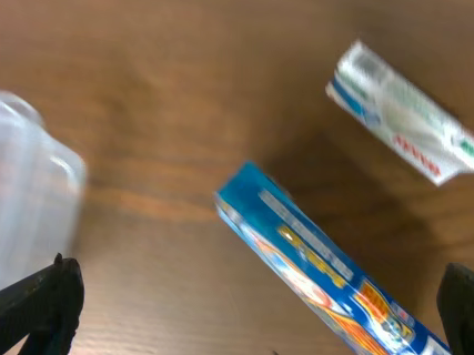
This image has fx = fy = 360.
The lateral offset of the blue box at pixel (355, 307) from the gripper fingertips is four centimetres to the right.
The gripper's vertical error to the blue box at pixel (355, 307), expressed in its own frame, is six centimetres down.
Along the camera's viewing axis, the blue box at pixel (355, 307) is seventeen centimetres out.
